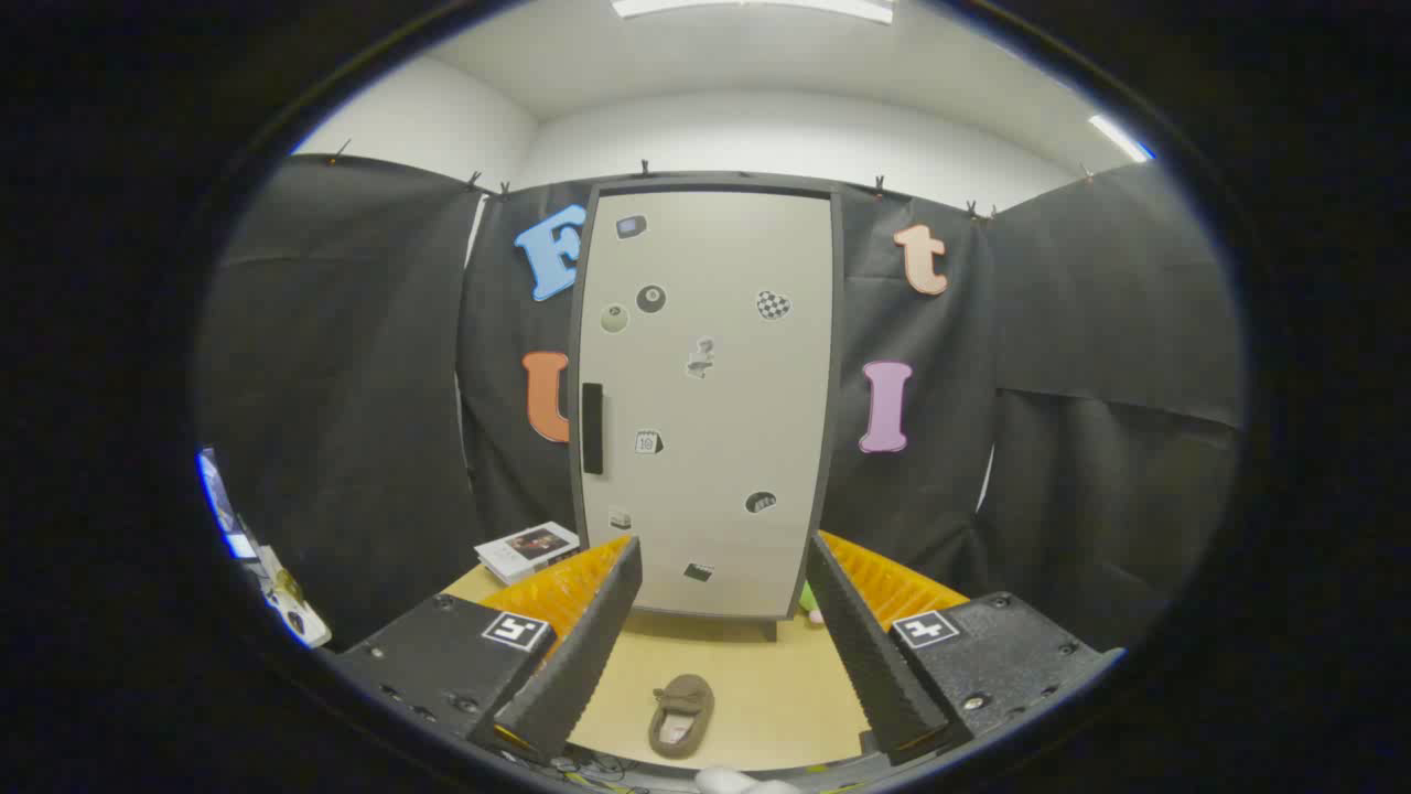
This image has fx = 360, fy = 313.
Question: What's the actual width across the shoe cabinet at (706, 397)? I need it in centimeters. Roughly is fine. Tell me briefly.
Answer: The shoe cabinet at (706, 397) has a width of 36 cm.

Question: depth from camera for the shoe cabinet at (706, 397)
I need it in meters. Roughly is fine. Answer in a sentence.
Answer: The shoe cabinet at (706, 397) is at a depth of 0.50 m.

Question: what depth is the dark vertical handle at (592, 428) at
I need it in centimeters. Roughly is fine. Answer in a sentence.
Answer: Relative to the camera, the dark vertical handle at (592, 428) sits at a depth of 51 cm.

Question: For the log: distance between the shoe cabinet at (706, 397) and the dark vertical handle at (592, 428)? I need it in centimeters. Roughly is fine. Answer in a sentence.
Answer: In the real scene, the shoe cabinet at (706, 397) and the dark vertical handle at (592, 428) are separated by 18 cm, point to point.

